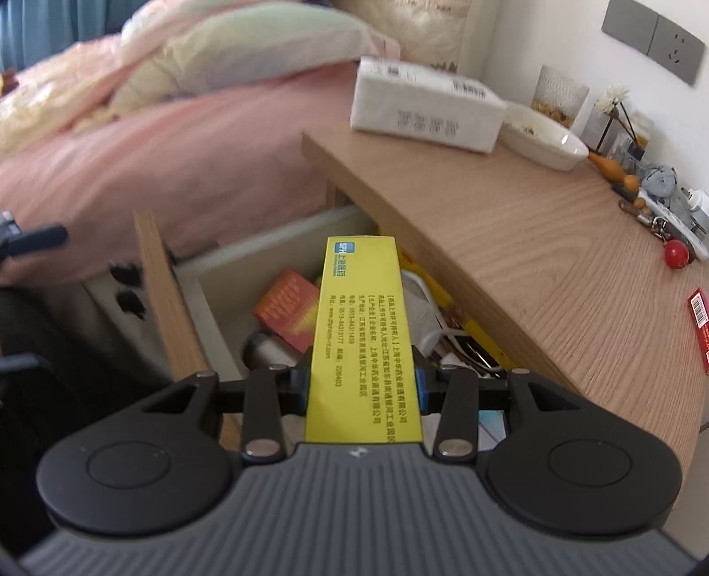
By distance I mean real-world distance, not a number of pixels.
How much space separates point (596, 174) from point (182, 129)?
501 millimetres

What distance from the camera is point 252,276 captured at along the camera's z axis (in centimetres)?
26.8

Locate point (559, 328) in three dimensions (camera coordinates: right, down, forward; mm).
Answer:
(110, 30, 157)

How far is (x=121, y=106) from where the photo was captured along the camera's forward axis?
1.011ft

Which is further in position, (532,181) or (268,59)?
(268,59)

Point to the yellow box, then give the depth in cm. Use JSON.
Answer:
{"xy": [364, 341], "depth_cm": 11.9}

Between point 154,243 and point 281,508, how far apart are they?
8.28 inches

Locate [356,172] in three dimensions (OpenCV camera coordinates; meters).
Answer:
(-0.002, -0.073, 0.229)

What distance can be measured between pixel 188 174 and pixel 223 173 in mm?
41

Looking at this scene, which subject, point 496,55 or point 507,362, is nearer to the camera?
point 507,362

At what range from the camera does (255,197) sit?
1.201ft

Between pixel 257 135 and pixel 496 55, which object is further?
pixel 496 55

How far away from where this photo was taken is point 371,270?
15.2cm

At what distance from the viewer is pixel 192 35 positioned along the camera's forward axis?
310 mm

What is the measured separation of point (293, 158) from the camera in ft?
1.220

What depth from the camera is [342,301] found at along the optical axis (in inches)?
5.30

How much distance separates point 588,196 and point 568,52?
1.035ft

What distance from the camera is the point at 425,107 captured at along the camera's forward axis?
0.251 meters
